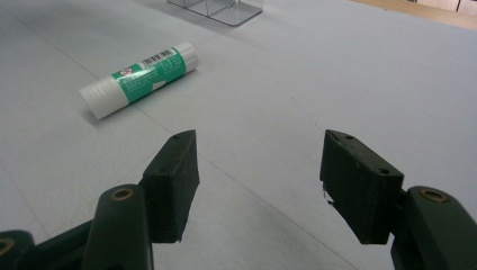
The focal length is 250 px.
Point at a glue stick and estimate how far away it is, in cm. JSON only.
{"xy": [108, 95], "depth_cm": 18.0}
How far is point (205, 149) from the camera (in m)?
0.169
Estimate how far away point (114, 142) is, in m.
0.175
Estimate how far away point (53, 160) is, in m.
0.167
